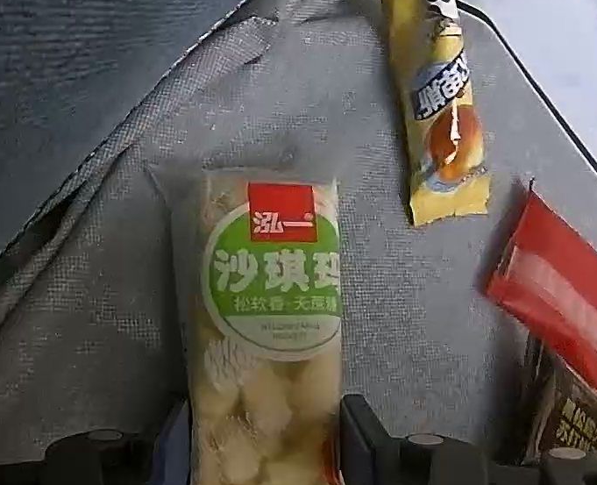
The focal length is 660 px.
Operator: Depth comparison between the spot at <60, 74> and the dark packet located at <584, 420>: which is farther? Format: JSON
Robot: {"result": "dark packet located at <584, 420>"}
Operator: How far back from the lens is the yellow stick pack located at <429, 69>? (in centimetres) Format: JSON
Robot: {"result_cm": 21.8}
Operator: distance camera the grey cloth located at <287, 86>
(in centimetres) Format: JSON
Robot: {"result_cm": 22.2}
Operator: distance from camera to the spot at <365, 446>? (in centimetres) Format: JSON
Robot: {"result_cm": 11.4}
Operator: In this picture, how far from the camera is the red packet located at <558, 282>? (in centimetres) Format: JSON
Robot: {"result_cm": 24.7}
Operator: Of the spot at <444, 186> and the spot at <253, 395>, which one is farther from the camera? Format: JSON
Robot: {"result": "spot at <444, 186>"}
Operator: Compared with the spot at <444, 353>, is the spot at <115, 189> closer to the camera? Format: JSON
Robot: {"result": true}
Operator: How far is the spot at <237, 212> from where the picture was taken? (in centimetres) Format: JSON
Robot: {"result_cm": 16.3}
